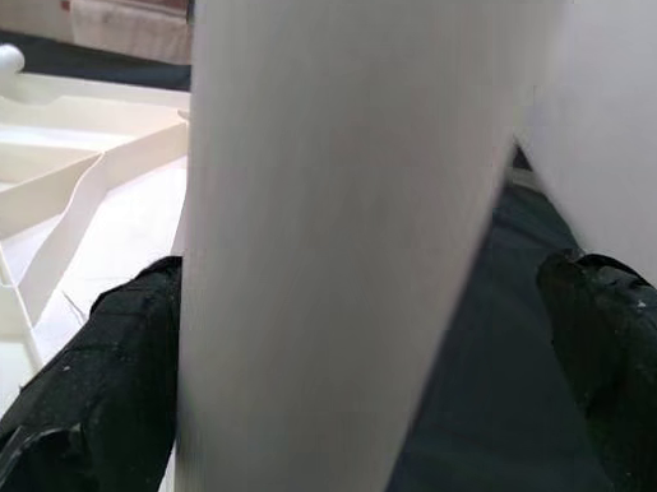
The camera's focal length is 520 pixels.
**Question:** is pixel (65, 139) further away than 98 cm from cam
Reply YES or NO.
**Answer:** NO

**Question:** From the camera's point of view, is pixel (10, 232) or pixel (79, 381) farther away? Tell me briefly.
**Answer:** The more distant is pixel (10, 232).

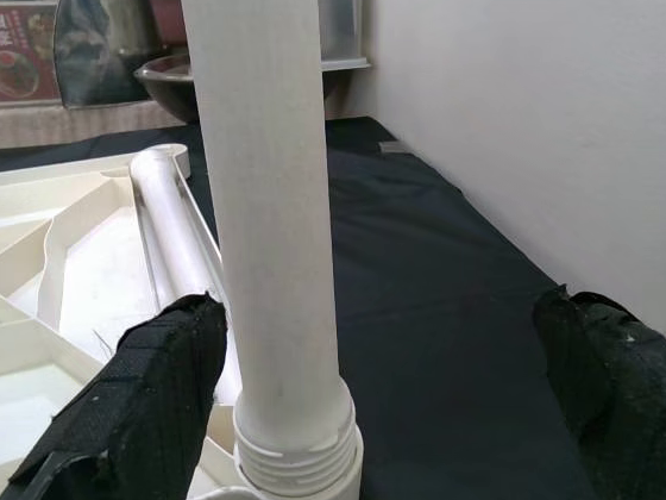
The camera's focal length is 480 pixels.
**Question:** is pixel (443, 60) further away than 80 cm from cam
Reply YES or NO.
**Answer:** NO

**Question:** From the camera's point of view, is pixel (421, 31) or pixel (177, 243) farther away? Tell me briefly.
**Answer:** The more distant is pixel (421, 31).

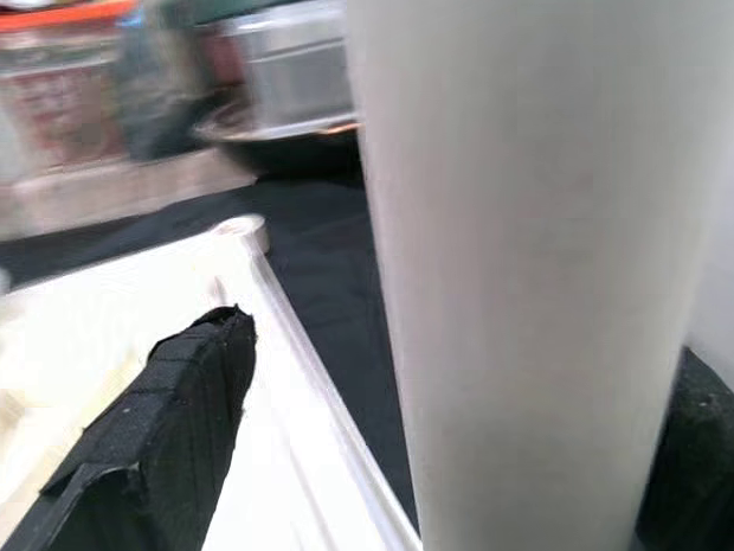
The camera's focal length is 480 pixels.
**Question:** is pixel (431, 356) further away than 10 cm from cam
Reply YES or NO.
**Answer:** NO

**Question:** From the camera's point of view, is pixel (581, 533) or pixel (678, 198) farther away? Tell me briefly.
**Answer:** The more distant is pixel (581, 533).

